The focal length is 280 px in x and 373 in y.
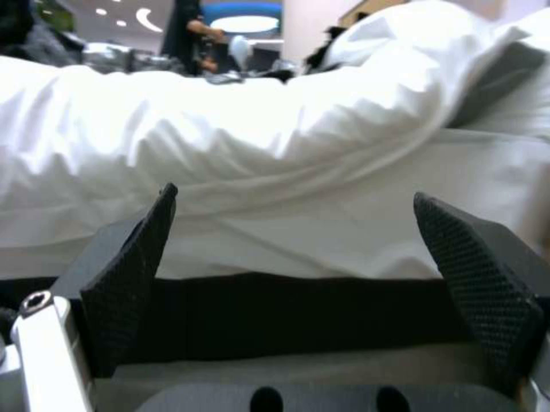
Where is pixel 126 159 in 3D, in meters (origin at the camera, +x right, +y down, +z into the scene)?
(-0.176, -0.041, 0.328)

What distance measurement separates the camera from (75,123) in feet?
1.07

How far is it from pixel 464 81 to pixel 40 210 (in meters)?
0.62

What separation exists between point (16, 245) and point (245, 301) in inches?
11.07

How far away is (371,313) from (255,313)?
0.697 ft

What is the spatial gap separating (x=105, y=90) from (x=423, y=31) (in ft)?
1.65

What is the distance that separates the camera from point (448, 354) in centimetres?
59.5

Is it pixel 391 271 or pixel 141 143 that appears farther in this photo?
pixel 391 271

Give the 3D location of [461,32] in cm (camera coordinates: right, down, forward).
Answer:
(32.4, -22.8, 47.9)

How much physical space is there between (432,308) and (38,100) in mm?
662

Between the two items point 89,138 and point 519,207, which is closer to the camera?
point 89,138

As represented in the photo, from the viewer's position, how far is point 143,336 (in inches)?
16.12

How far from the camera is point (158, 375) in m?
0.43

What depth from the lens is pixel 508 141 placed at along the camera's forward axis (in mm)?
508

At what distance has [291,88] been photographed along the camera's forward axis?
15.95 inches

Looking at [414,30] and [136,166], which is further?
[414,30]

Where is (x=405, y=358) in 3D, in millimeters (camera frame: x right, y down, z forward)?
(261, 230, 555)

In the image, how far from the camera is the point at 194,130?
1.132 ft

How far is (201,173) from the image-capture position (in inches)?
13.48

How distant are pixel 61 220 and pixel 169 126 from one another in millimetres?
144

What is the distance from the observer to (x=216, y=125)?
0.35 metres
